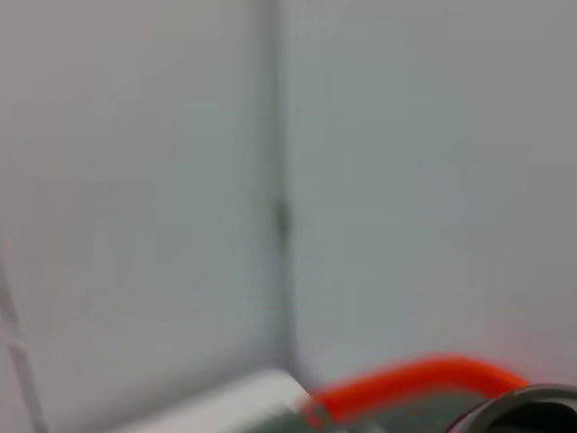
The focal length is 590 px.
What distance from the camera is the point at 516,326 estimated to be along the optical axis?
1.357 ft

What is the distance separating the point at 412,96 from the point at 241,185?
0.249 meters

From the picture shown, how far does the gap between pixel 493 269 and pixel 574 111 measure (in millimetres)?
127

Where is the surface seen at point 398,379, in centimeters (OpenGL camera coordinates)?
(7.8, -11.6, -42.2)

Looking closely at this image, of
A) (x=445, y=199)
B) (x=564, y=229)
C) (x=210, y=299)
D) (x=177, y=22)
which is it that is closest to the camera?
(x=564, y=229)

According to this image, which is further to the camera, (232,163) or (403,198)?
(232,163)

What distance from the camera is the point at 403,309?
1.716 ft

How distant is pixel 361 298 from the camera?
1.905 ft

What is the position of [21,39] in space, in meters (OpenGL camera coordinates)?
(-0.226, 0.150, -0.504)

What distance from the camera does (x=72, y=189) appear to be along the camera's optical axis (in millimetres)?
568

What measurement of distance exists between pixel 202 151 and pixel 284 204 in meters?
0.115

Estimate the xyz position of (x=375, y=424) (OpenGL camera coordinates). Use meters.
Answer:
(0.061, -0.146, -0.417)

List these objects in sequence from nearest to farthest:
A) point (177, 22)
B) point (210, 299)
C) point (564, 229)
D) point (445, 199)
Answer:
1. point (564, 229)
2. point (445, 199)
3. point (177, 22)
4. point (210, 299)

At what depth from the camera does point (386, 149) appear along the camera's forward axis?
49.4 centimetres

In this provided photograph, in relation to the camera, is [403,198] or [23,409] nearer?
[403,198]

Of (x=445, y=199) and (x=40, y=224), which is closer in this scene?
(x=445, y=199)

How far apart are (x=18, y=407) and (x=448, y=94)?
1.722 ft

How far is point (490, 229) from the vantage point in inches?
16.34

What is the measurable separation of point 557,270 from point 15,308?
48.7 centimetres

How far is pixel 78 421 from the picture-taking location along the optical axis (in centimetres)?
65.9

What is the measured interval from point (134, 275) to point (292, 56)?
28.1 cm

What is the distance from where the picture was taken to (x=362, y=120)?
51.1 centimetres

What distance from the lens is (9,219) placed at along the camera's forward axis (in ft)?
1.811
